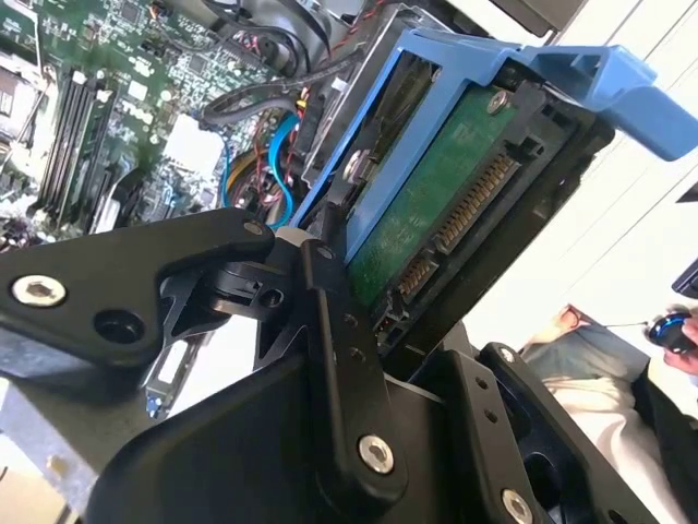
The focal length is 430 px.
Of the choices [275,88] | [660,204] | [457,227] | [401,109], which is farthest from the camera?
[660,204]

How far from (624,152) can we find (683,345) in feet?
1.30

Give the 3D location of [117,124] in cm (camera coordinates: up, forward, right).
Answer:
(12.0, 38.2, -20.5)

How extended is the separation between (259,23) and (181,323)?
324mm

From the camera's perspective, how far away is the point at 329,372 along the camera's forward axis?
0.249 ft

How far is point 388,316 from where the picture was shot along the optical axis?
0.11m

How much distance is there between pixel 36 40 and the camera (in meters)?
0.34

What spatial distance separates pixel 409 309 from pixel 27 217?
0.46 metres

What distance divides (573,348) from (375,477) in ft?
3.23

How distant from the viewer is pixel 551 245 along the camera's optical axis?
0.47 meters

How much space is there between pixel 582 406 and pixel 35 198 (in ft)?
3.13

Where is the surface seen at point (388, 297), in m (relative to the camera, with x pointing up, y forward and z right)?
(-0.010, 0.110, 0.011)

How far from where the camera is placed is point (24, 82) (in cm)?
36.0

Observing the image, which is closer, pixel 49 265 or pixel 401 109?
pixel 49 265

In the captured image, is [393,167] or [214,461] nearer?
[214,461]

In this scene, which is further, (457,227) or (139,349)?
(457,227)

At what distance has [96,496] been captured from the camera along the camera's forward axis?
0.169 ft

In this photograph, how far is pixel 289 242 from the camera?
0.396ft

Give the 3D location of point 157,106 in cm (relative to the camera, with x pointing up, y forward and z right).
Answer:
(13.4, 37.3, -16.5)

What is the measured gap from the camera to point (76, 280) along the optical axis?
70mm

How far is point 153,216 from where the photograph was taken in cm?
42.6

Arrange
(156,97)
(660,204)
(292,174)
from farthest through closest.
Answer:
(660,204)
(156,97)
(292,174)

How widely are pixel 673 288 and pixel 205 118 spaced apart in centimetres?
69.0
